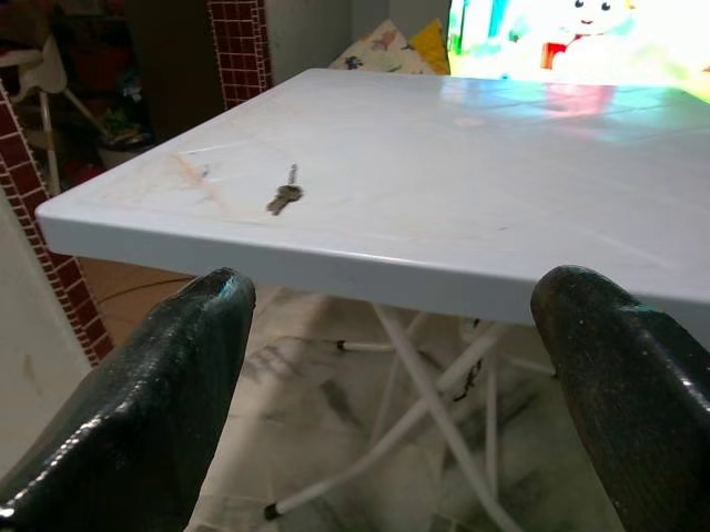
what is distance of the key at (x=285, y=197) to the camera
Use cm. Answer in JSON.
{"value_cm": 42.4}

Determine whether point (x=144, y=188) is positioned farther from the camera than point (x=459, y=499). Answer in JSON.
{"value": false}

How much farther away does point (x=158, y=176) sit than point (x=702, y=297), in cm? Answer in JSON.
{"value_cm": 19.1}

